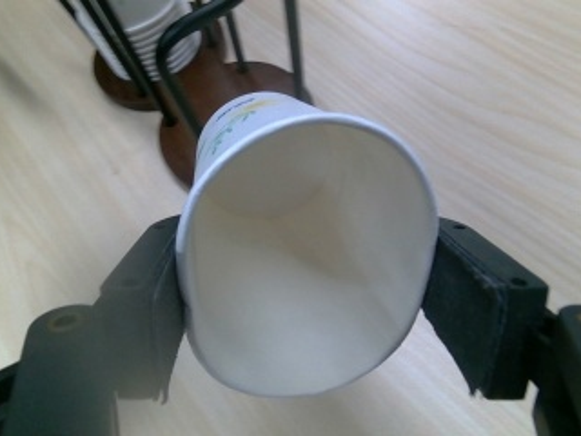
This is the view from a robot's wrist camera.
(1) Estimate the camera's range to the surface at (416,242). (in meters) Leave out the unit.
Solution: 0.093
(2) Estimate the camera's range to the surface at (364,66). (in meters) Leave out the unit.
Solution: 0.285
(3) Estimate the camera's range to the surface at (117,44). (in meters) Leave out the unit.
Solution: 0.241
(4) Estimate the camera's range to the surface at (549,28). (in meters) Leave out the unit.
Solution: 0.281
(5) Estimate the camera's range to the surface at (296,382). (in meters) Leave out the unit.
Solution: 0.092
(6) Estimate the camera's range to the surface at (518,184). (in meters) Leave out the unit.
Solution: 0.236
